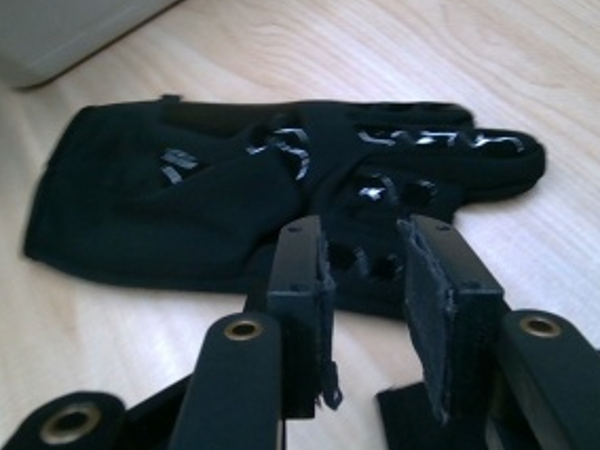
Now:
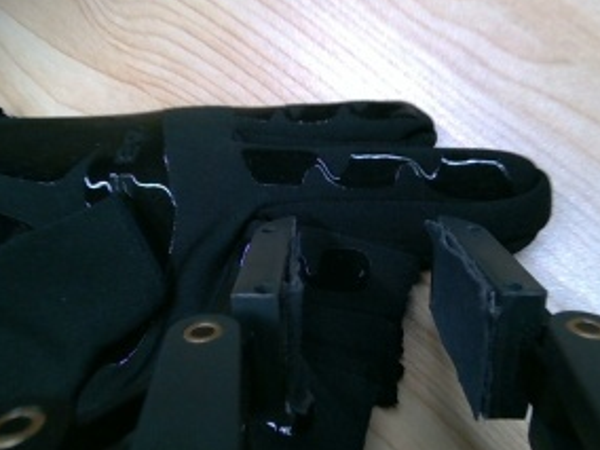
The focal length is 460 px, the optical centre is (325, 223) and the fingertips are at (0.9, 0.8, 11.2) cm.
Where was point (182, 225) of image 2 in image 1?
[315, 165]
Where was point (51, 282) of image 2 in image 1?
[228, 194]
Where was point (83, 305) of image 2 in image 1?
[248, 209]
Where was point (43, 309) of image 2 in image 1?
[222, 211]
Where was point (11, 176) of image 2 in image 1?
[199, 134]
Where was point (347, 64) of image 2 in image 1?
[416, 81]
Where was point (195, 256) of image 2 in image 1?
[323, 183]
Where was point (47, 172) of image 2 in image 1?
[223, 133]
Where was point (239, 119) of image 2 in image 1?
[350, 108]
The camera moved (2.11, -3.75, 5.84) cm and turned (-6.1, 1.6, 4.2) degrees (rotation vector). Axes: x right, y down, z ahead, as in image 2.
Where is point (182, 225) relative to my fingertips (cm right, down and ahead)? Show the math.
Same point in image 1: (315, 165)
Lens distortion: small
With the camera's turn undone = (315, 165) rotated by (6.1, -1.6, -4.2) degrees = (296, 116)
Disparity in x = 296 - 182 = 114 px
Pixels from centre = 296 - 325 = -29 px
Depth = (focal length · move right - pixels from centre · move ahead) / disparity = (460 · 2.11 - (-29) · 5.84) / 114 = (970.6 - (-169.36)) / 114 = 1139.96 / 114 = 10.0 cm
Right of the camera = (x - centre x) · depth / focal length = (182 - 325) · 10.0 / 460 = -3.1 cm
Down from the camera = (y - centre y) · depth / focal length = (225 - 223) · 10.0 / 460 = 0.0 cm
From the fingertips = (right, down, depth) - fingertips = (-3.1, 0.0, 10.0) - (0.9, 0.8, 11.2) = (-4.0, -0.8, -1.2) cm
If I closed now, would that point be between the fingertips? maybe
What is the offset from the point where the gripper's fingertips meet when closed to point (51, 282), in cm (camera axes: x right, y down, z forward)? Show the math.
Same point in image 1: (228, 194)
Lens distortion: small
With the camera's turn undone = (228, 194) rotated by (6.1, -1.6, -4.2) degrees = (210, 152)
Disparity in x = 210 - 51 = 159 px
Pixels from centre = 210 - 325 = -115 px
Depth = (focal length · move right - pixels from centre · move ahead) / disparity = (460 · 2.11 - (-115) · 5.84) / 159 = (970.6 - (-671.6)) / 159 = 1642.2 / 159 = 10.3 cm
Right of the camera = (x - centre x) · depth / focal length = (51 - 325) · 10.3 / 460 = -6.1 cm
Down from the camera = (y - centre y) · depth / focal length = (282 - 223) · 10.3 / 460 = 1.3 cm
From the fingertips = (right, down, depth) - fingertips = (-6.1, 1.3, 10.3) - (0.9, 0.8, 11.2) = (-7.0, 0.5, -0.9) cm
If I closed now, would that point be between the fingertips? no
